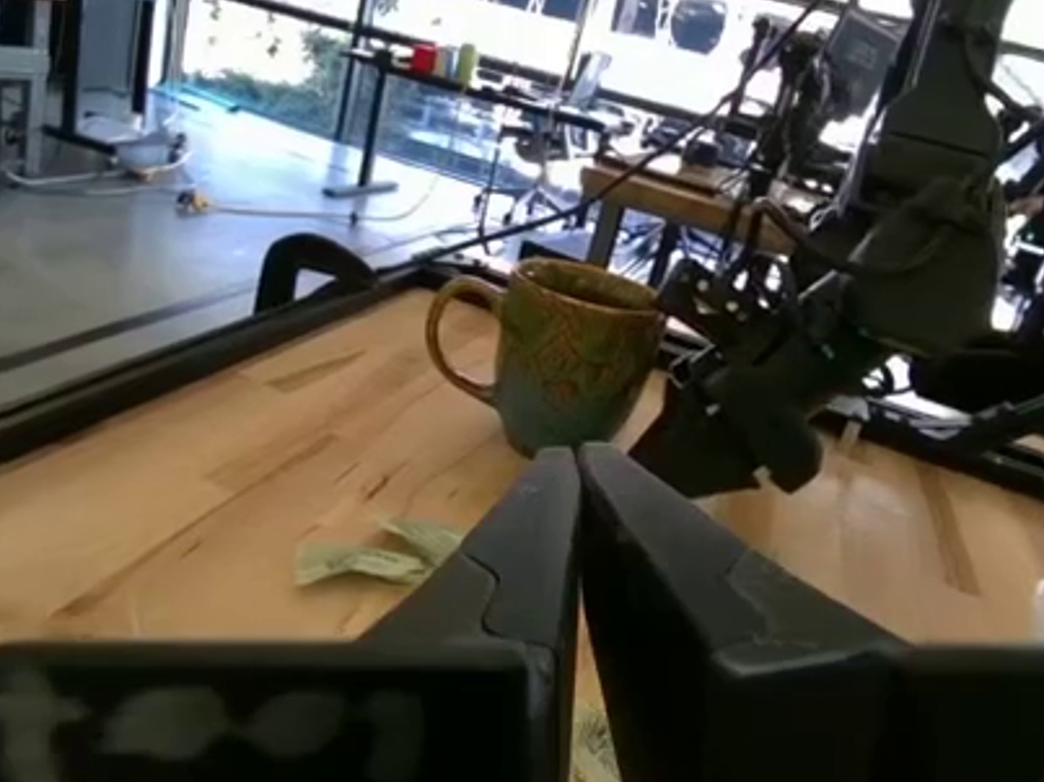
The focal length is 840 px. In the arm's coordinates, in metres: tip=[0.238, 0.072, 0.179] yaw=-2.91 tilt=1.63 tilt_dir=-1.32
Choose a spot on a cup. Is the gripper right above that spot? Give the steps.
Cup: pixel (581, 317)
Going straight down, the gripper lands: below the image
Error right in the image ≈ 0.050 m
Error up in the image ≈ 0.380 m
Image right, in the arm's axes = (cos(yaw), sin(yaw)) = (cos(-2.91), sin(-2.91)) = (-0.973, -0.230)
Image up, in the arm's axes = (-sin(yaw), cos(yaw)) = (0.230, -0.973)
Move = error right × image right + error up × image up = 0.050 × (-0.973, -0.230) + 0.380 × (0.230, -0.973) = (0.039, -0.381) m
Target = tip + move = (0.238, 0.072) + (0.039, -0.381) = (0.277, -0.309) m
Length of the move = √(0.039² + (-0.381)²) = 0.383 m
Lined up (within 0.02 m)? 0.383 ≥ 0.02, so no
